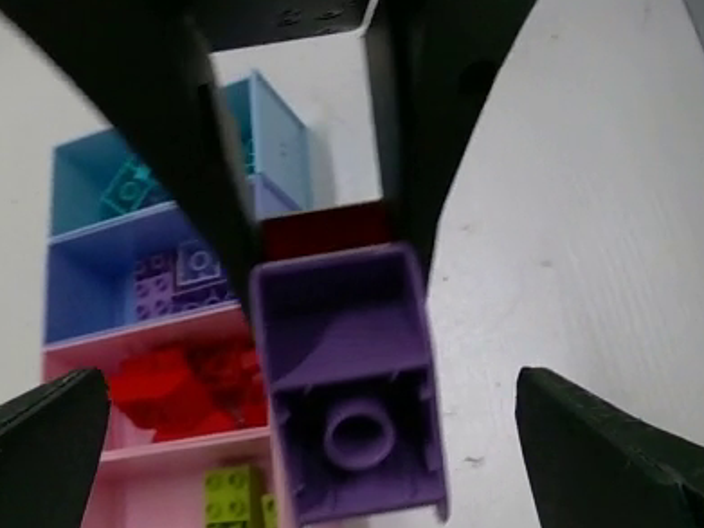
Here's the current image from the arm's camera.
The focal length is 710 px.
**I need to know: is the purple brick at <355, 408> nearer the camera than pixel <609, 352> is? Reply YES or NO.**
YES.

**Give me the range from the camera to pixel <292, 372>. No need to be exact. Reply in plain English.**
Approximately 0.13 metres.

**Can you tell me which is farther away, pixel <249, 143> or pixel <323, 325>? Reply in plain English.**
That would be pixel <249, 143>.

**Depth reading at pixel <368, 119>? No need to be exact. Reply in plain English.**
Estimated at 0.49 metres.

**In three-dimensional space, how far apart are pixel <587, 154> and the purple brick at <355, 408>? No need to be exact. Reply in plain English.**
I get 0.33 metres.

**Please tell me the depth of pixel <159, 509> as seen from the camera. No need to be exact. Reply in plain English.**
Somewhere near 0.45 metres.

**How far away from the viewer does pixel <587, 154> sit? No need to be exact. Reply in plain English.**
Approximately 0.42 metres.

